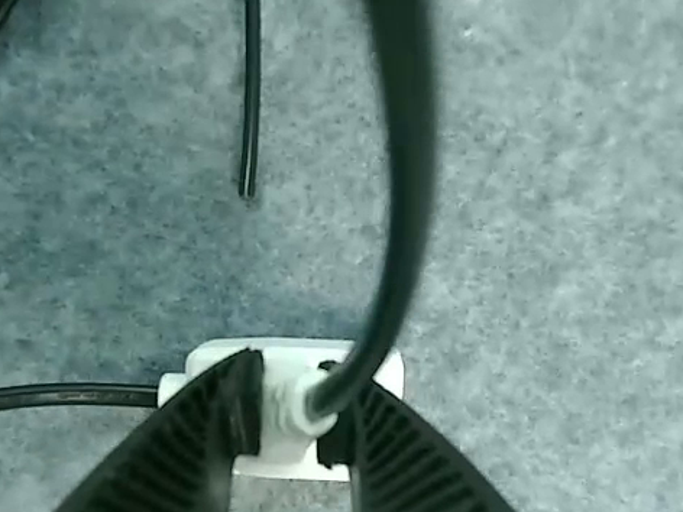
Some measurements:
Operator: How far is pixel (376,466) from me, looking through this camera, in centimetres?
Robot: 10.0 centimetres
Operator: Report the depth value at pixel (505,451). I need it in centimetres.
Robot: 15.8 centimetres
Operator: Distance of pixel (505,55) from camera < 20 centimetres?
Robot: yes
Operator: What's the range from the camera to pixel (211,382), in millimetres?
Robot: 117 millimetres
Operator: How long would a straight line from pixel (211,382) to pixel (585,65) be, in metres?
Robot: 0.109 metres
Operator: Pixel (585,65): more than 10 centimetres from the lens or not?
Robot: yes
